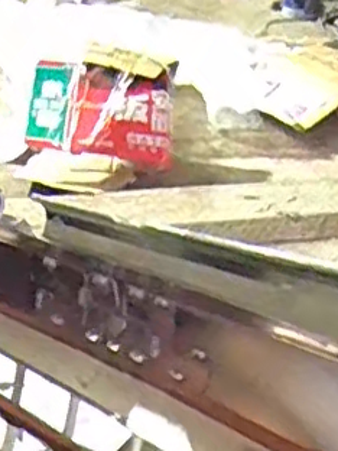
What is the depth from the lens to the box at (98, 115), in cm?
193.0
